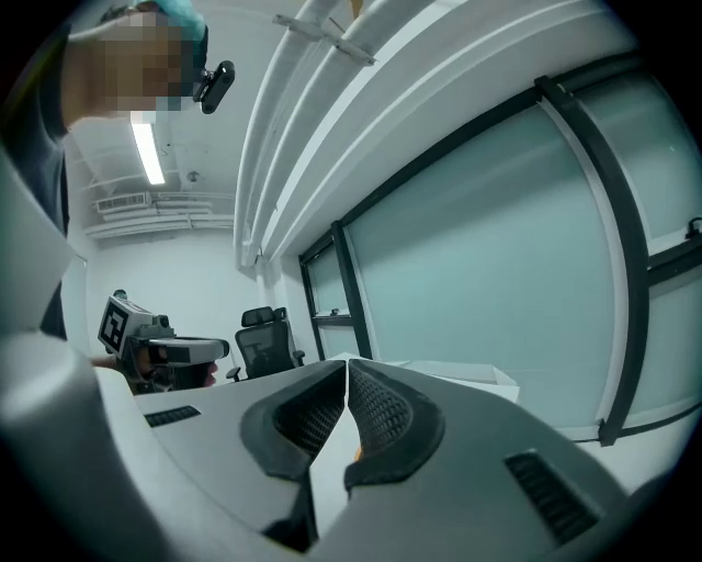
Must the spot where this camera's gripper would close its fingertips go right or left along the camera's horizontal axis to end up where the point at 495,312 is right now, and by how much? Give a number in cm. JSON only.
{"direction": "right", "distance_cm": 74.9}

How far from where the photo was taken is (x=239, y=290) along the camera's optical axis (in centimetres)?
257.9

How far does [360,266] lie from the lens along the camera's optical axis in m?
1.425

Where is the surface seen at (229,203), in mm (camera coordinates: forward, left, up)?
(2423, 2127, 1323)

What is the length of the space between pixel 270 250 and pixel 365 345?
1.887 meters

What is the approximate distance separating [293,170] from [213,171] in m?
1.892

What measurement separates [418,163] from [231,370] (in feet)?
6.244

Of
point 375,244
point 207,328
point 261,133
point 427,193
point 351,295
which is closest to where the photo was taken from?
point 261,133

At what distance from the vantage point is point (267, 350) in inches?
56.58

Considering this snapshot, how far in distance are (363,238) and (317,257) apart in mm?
808

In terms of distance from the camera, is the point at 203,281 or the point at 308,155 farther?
the point at 203,281

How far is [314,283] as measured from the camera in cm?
213.4

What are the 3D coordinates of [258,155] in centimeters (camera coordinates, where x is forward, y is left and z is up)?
(76.9, 53.7, 72.1)

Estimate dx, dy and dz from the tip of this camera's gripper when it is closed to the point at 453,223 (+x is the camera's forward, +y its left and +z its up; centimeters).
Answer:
(69.2, -57.5, 35.3)

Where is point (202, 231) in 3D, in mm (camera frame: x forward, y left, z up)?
(2313, 2614, 836)

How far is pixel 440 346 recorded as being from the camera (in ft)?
3.059

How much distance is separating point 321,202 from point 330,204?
0.254 ft

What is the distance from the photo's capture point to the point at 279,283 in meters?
2.225

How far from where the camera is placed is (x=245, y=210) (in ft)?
4.059

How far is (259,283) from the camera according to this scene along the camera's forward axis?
246.1 centimetres

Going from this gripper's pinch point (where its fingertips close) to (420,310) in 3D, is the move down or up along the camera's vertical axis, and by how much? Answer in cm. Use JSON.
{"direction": "down", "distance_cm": 15.6}

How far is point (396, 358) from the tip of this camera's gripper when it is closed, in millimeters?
1314

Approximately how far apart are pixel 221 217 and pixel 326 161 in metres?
2.298

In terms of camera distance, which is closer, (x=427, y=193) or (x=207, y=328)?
(x=427, y=193)

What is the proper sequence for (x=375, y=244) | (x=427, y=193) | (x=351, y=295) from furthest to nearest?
(x=351, y=295) > (x=375, y=244) > (x=427, y=193)

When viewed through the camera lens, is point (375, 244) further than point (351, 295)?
No

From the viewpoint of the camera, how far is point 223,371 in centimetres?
207.4
